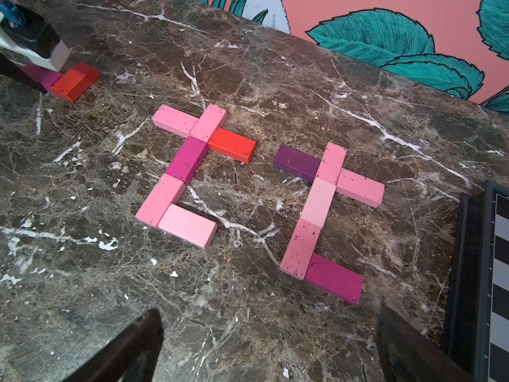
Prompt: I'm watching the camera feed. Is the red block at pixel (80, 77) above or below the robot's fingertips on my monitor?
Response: above

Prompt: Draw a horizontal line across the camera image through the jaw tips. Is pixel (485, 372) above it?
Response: no

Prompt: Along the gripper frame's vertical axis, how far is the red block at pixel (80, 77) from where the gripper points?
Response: up by 9.4 cm

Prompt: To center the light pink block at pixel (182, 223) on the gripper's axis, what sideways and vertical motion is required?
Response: left by 10.1 cm, then down by 4.9 cm

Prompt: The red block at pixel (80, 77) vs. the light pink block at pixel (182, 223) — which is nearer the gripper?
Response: the light pink block

